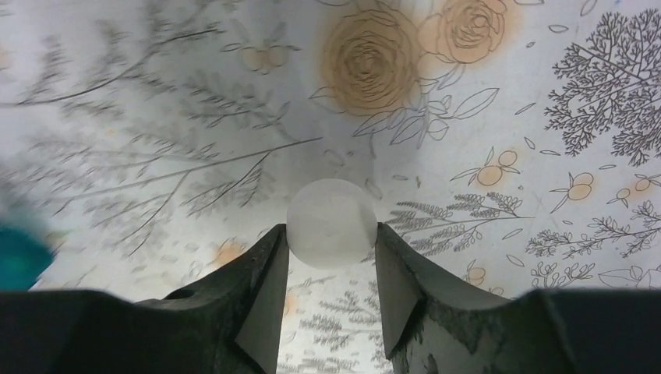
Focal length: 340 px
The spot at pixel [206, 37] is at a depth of 131 millimeters.
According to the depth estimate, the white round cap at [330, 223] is 138 millimeters from the camera.
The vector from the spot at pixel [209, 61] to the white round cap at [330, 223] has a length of 82 millimeters.
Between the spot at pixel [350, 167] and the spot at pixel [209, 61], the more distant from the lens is the spot at pixel [350, 167].
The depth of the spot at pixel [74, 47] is 132 millimeters.
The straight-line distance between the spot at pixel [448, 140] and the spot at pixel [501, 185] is 37 millimeters.
